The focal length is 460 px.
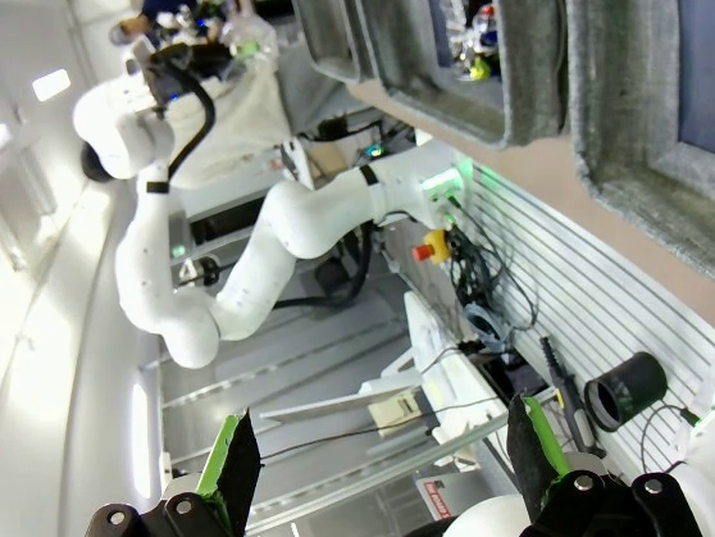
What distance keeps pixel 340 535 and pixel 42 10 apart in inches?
201.61

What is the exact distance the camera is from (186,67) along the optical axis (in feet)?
2.14

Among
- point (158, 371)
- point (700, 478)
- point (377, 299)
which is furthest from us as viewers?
point (377, 299)

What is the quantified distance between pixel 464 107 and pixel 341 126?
6.589ft

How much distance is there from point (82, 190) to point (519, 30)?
13.182ft

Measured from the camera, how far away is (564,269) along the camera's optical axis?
2.342 feet

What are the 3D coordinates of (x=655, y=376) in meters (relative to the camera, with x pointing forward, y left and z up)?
(0.535, -0.406, -0.142)

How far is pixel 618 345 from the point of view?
0.63 meters

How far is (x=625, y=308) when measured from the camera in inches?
23.15

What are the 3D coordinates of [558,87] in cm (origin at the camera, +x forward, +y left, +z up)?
(35.7, -17.1, 15.8)

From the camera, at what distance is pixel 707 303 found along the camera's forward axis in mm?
293

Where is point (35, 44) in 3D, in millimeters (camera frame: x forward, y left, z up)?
(3003, 2775, 1977)

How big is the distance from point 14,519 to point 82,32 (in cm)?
434.4

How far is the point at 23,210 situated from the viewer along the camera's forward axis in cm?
240.4

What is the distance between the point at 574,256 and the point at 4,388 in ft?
7.48

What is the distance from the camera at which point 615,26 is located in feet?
0.82

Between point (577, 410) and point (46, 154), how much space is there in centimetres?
370.0

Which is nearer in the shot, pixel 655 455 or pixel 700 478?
pixel 700 478

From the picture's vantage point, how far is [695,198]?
0.835ft

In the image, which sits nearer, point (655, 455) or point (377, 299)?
point (655, 455)

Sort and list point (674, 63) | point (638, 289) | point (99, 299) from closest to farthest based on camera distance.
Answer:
point (674, 63)
point (638, 289)
point (99, 299)

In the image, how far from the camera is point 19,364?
1.86m

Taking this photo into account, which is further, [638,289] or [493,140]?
[638,289]
